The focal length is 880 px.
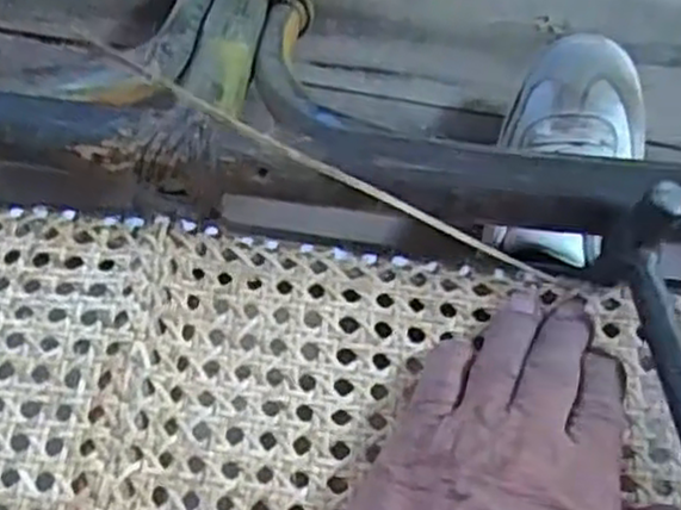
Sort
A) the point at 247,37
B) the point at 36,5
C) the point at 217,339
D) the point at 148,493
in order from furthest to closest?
the point at 36,5 → the point at 247,37 → the point at 217,339 → the point at 148,493

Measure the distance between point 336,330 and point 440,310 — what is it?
0.043m

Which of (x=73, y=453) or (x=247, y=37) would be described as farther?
(x=247, y=37)

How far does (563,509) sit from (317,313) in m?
0.123

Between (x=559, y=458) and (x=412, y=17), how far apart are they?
1.538 ft

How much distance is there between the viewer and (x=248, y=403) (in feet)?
1.074

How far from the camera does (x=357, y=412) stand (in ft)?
1.082

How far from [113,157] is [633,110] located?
1.221 ft

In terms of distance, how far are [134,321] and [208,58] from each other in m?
0.178

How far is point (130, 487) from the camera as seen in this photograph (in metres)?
0.307

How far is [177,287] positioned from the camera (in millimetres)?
349

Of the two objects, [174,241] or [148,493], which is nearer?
[148,493]

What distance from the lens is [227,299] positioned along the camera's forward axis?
34.9cm

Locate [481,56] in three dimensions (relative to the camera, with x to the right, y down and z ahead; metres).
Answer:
(0.106, -0.150, 0.673)

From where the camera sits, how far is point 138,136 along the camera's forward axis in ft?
1.178

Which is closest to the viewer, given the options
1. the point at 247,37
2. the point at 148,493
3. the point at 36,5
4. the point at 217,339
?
the point at 148,493

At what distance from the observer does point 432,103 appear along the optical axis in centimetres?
66.7

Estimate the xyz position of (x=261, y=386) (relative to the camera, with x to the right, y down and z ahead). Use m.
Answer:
(-0.030, 0.050, 0.332)

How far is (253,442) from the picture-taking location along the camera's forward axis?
1.050 ft

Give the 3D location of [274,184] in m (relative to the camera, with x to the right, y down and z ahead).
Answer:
(-0.027, -0.029, 0.360)

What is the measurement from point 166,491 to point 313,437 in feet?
0.183

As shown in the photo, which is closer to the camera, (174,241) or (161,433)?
(161,433)

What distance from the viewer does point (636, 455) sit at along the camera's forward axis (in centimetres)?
33.0
